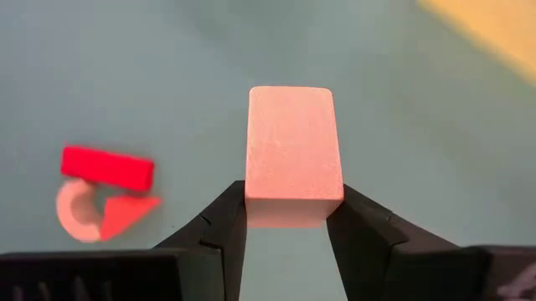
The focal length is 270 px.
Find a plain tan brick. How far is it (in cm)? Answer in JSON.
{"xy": [293, 142], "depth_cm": 8.7}
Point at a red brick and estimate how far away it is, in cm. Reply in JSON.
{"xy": [107, 165], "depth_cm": 26.6}
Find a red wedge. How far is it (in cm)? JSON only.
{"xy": [126, 210], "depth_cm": 25.2}
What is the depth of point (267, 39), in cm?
24.6
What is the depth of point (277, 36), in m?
0.245
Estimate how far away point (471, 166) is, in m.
0.225
